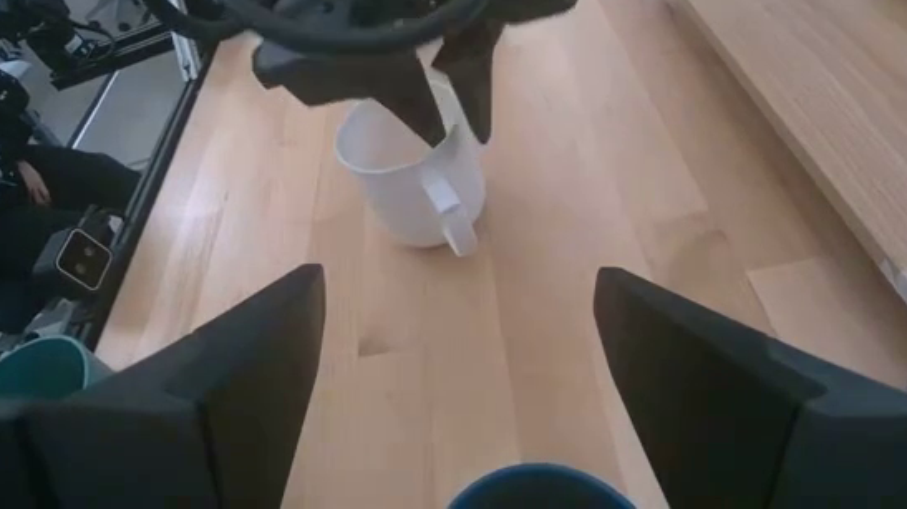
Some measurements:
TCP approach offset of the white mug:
218 millimetres.
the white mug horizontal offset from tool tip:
Left: 6 millimetres.
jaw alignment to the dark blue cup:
Right: 28 millimetres; down: 95 millimetres.
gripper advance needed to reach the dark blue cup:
39 millimetres.
